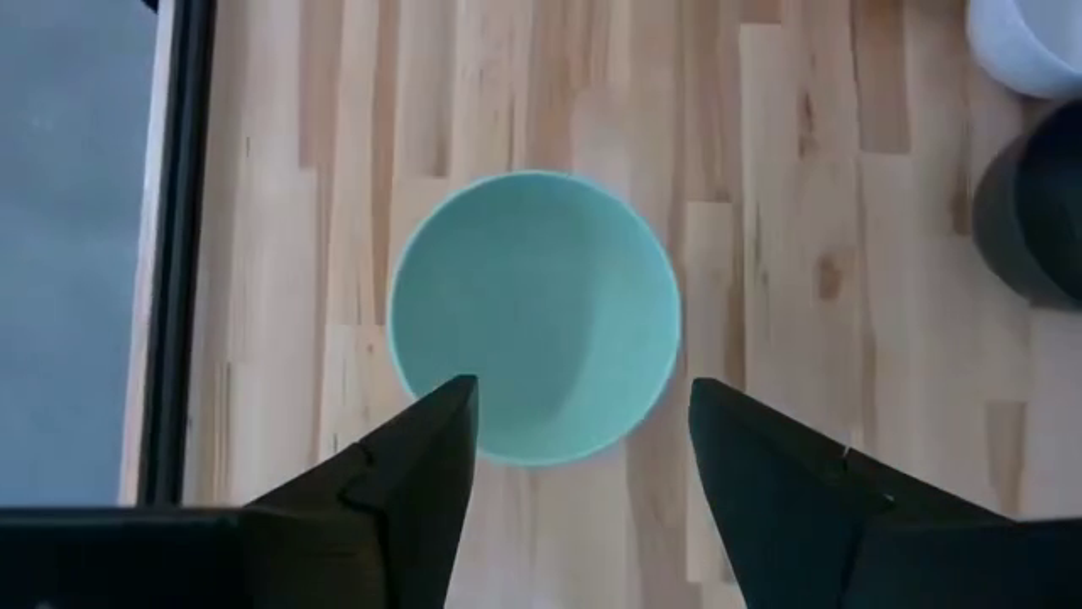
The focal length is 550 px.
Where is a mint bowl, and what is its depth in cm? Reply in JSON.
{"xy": [533, 313], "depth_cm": 35.2}
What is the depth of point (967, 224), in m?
0.41
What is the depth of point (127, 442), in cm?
38.1
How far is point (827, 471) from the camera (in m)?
0.07
